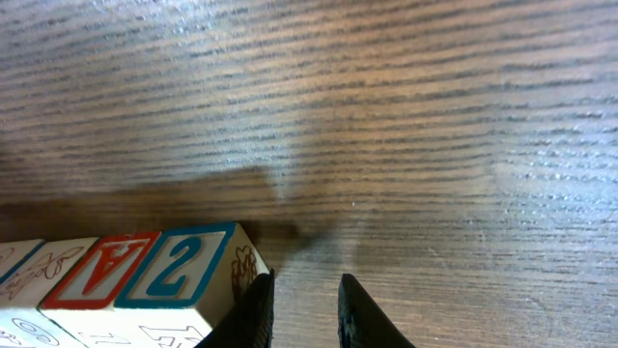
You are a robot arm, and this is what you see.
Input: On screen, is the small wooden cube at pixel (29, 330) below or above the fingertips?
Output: below
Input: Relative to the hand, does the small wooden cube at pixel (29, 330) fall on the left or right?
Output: left
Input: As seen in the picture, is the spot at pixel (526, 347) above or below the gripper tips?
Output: below
